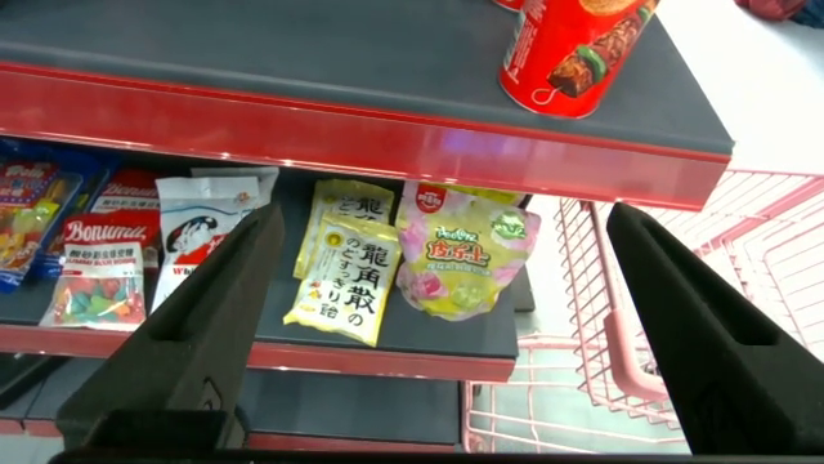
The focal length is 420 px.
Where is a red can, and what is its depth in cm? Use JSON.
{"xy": [576, 34], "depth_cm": 21.7}
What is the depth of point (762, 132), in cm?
195.7
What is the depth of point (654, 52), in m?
0.323
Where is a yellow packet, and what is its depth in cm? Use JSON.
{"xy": [344, 289], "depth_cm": 60.3}
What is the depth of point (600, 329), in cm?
45.9
